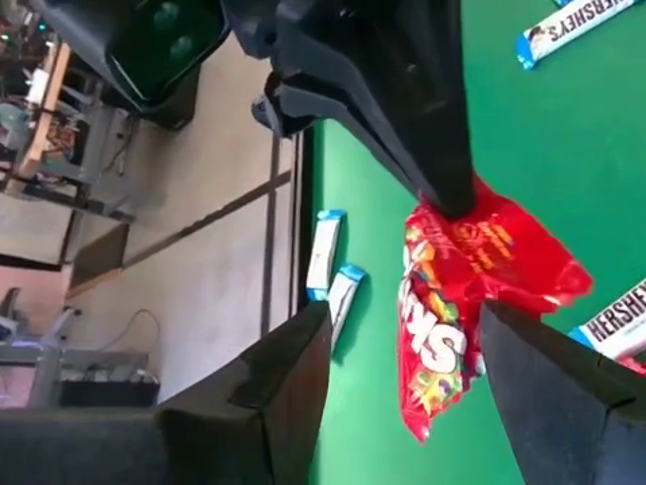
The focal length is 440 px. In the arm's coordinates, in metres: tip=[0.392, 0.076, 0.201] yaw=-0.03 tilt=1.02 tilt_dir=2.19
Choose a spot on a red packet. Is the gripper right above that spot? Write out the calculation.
Red packet: at (486, 256)
Where the gripper would land: (441, 329)
Offset right in the image: about 0.010 m
Offset up in the image: about 0.020 m
Image right, in the arm's axes = (cos(yaw), sin(yaw)) = (cos(-0.03), sin(-0.03)) = (1.000, -0.030)
Image up, in the arm's axes = (-sin(yaw), cos(yaw)) = (0.030, 1.000)
Move = offset right * image right + offset up * image up = 0.010 * (1.000, -0.030) + 0.020 * (0.030, 1.000) = (0.011, 0.020) m
New position = tip + move = (0.392, 0.076) + (0.011, 0.020) = (0.403, 0.096) m
Length of the move = sqrt(0.011^2 + 0.020^2) = 0.023 m
Lined up (within 0.02 m)? 0.023 >= 0.02, so no
